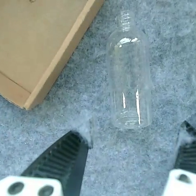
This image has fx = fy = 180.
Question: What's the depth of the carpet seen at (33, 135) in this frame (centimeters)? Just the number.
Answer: 23.1

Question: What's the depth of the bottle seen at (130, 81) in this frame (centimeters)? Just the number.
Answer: 20.6

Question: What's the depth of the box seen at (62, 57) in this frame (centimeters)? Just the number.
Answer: 17.6

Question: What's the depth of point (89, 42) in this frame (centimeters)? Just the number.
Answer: 20.4

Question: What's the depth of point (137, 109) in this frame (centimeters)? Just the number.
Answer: 21.0

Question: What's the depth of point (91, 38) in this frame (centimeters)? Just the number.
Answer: 20.4

